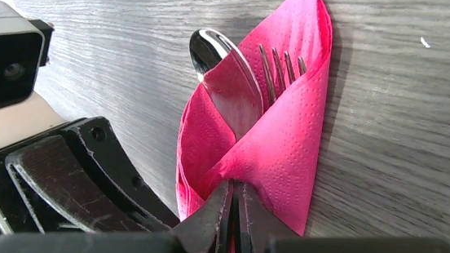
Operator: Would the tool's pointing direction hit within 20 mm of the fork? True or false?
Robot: false
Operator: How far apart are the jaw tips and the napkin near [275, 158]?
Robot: Distance is 39 mm.
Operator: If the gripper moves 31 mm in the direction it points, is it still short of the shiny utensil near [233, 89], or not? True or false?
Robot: false
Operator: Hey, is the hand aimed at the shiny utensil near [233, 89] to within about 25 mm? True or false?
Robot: false
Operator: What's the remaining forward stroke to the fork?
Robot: 15 mm more.
